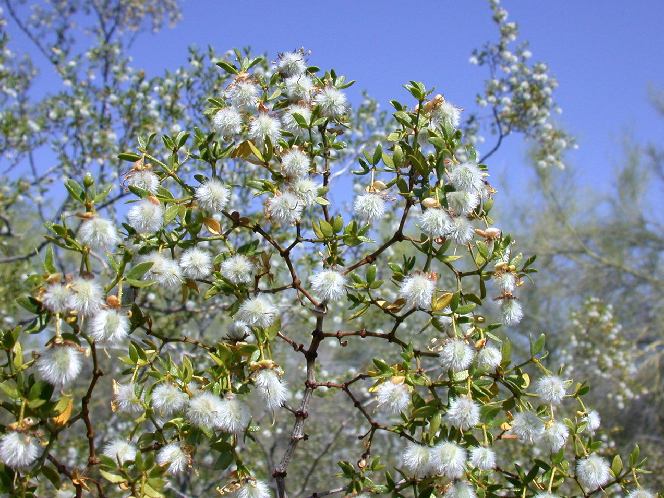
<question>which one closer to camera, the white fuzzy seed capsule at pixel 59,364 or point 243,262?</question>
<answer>The white fuzzy seed capsule at pixel 59,364 is closer to the camera.</answer>
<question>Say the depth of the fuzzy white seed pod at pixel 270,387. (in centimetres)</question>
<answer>18.5 cm, roughly.</answer>
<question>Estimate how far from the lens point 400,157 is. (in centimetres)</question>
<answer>20.6 cm from the camera.</answer>
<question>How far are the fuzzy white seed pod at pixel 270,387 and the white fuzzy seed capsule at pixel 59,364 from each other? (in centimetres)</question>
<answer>Best guess: 5.1 cm.</answer>
